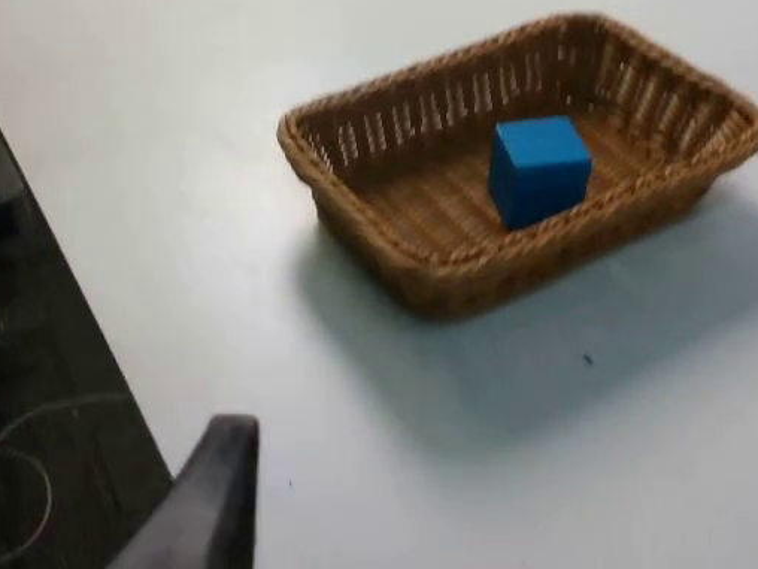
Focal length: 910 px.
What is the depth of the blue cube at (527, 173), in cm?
61.0
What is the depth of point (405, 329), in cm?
56.3
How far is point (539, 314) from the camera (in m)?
0.57
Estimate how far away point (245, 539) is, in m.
0.09
